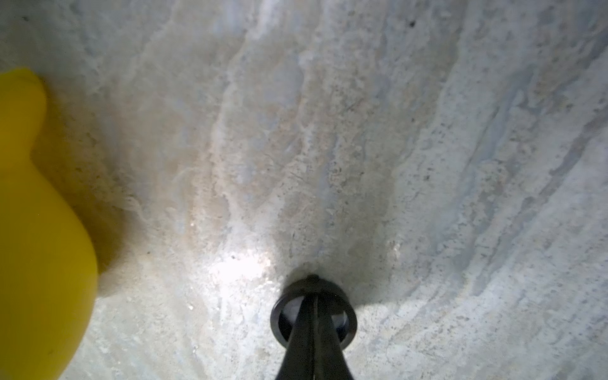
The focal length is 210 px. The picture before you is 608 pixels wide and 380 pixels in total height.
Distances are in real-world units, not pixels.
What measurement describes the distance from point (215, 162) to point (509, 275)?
13.0 cm

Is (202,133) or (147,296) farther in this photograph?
(147,296)

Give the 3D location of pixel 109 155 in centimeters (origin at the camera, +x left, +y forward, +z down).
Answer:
(8.2, 8.7, -1.2)

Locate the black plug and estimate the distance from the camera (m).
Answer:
(282, 317), 0.097 m

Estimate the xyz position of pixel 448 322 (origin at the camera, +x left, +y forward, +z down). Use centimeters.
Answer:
(-6.4, 9.9, 5.8)

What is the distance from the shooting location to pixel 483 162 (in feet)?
0.26

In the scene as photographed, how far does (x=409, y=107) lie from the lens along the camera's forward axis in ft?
0.25

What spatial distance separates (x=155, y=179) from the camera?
0.293ft

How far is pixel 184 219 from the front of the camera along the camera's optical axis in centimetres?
9.3

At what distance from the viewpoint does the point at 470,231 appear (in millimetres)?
87

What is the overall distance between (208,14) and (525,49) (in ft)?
0.35

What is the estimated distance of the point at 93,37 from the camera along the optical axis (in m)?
0.07

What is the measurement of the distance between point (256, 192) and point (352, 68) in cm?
5.6

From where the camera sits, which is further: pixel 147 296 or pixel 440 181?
pixel 147 296

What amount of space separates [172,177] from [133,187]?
1.9 centimetres

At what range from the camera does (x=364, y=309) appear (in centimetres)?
9.9

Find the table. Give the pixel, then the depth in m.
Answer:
(427, 165), 0.082 m

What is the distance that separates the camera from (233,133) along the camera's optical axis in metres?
0.08

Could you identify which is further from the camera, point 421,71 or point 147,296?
point 147,296
